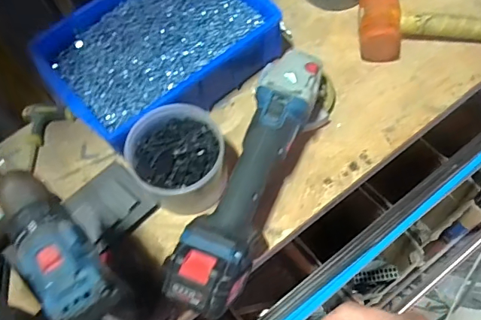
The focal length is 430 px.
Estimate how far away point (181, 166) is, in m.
0.519
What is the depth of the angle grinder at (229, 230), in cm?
53.0
